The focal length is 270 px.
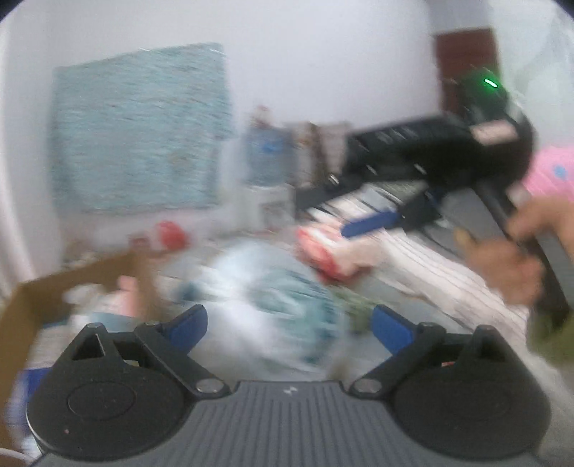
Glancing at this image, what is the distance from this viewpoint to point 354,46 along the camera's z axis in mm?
1781

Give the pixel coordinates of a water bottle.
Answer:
(266,155)

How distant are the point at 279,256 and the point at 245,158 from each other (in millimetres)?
1558

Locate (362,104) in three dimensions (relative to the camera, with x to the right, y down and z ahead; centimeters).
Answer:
(61.1, -118.2, 198.4)

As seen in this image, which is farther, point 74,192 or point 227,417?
point 74,192

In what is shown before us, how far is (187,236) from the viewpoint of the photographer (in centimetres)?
186.9

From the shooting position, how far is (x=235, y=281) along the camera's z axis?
31.3cm

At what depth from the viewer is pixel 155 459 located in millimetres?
35

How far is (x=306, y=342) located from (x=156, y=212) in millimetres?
1812

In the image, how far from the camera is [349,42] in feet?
5.763

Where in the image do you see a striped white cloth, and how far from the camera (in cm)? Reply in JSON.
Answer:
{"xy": [431, 266], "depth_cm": 41.2}

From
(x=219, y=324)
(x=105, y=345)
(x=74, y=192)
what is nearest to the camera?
(x=105, y=345)

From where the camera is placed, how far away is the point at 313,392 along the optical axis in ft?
0.197

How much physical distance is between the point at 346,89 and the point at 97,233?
222.6 centimetres

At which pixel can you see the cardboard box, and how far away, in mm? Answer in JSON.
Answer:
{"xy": [72, 284], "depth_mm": 400}

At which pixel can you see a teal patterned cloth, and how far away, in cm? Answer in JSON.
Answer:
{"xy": [136, 144], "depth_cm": 155.5}

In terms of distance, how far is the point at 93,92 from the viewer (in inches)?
51.27

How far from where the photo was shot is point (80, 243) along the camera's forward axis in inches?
62.85

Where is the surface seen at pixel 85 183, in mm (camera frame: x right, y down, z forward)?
(-1450, -451, 1494)

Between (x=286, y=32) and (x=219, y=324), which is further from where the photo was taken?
(x=286, y=32)

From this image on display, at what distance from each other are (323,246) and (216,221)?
1.567 metres
